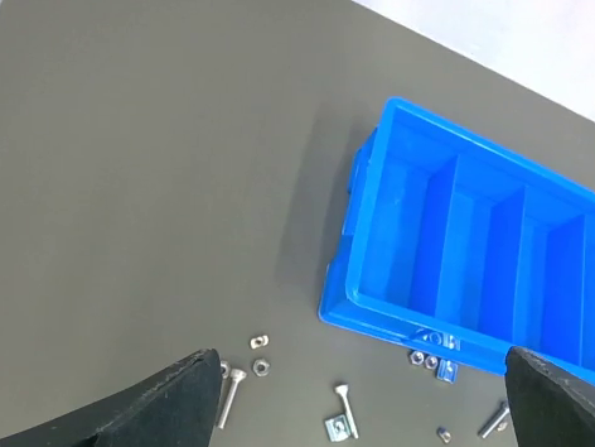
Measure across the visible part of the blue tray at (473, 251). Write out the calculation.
Actual span: about 20.6 cm
Edge pixels: (484, 369), (543, 168)
Apparent span = sqrt((543 - 484)^2 + (369 - 168)^2) = 209 px
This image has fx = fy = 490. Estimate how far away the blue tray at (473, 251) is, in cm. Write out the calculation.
Depth = focal length * actual span / apparent span = 490 * 20.6 / 209 = 48.3 cm
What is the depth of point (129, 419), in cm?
9.3
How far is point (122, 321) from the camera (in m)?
0.382
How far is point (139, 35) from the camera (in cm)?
44.8
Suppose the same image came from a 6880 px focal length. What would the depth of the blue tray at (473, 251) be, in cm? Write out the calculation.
Depth = focal length * actual span / apparent span = 6880 * 20.6 / 209 = 678.1 cm
